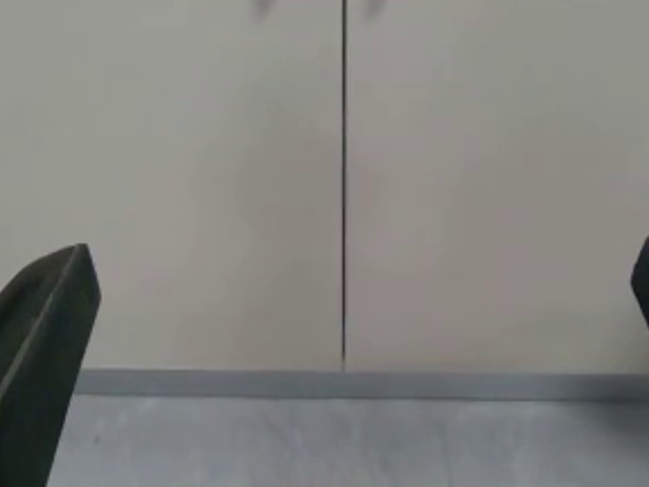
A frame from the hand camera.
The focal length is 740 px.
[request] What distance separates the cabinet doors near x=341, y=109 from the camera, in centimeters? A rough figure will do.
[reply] about 60 centimeters
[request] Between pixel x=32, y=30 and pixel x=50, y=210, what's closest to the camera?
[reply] pixel x=32, y=30
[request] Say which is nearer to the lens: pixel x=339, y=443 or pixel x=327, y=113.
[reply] pixel x=327, y=113
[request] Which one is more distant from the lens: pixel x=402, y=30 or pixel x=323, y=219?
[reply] pixel x=323, y=219
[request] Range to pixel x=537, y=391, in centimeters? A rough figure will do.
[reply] about 88 centimeters
